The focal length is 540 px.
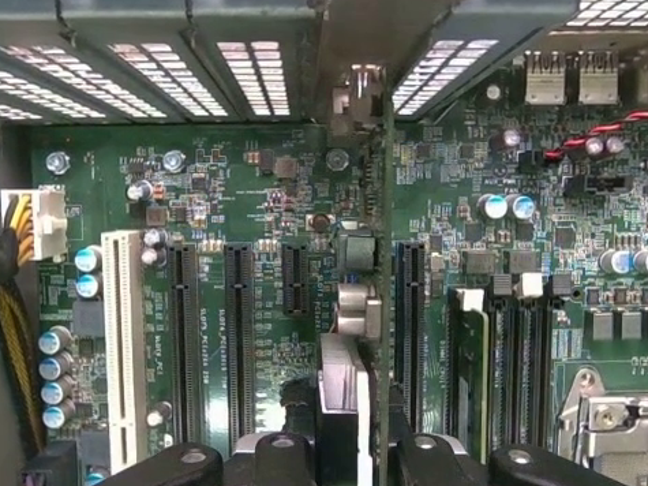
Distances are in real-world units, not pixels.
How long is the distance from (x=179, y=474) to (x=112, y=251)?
0.106 metres

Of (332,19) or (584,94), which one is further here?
(584,94)

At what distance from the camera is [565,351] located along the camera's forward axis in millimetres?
201

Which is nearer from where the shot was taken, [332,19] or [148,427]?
[332,19]

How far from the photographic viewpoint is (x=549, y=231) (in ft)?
0.647

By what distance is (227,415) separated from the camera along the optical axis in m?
0.197

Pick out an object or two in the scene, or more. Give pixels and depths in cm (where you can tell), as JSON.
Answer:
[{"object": "green motherboard", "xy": [257, 184], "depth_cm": 19.3}, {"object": "thin flat black gpu card", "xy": [347, 391]}, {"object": "perforated slot covers", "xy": [150, 63], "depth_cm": 11.2}, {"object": "pale metal bracket strip", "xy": [352, 63], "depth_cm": 10.8}]

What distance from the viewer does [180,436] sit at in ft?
0.639

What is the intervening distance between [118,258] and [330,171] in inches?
3.16

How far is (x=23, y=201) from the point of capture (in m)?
0.165

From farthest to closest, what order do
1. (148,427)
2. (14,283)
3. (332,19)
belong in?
(148,427)
(14,283)
(332,19)

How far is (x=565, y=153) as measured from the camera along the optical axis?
0.175 m

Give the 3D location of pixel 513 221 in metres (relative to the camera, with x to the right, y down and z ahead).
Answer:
(0.069, -0.008, 0.197)

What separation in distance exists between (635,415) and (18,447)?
0.226 m

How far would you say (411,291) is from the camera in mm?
191

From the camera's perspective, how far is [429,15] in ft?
0.281

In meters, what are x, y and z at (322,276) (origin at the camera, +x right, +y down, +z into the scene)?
(-0.001, 0.012, 0.195)

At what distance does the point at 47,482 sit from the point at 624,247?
220mm
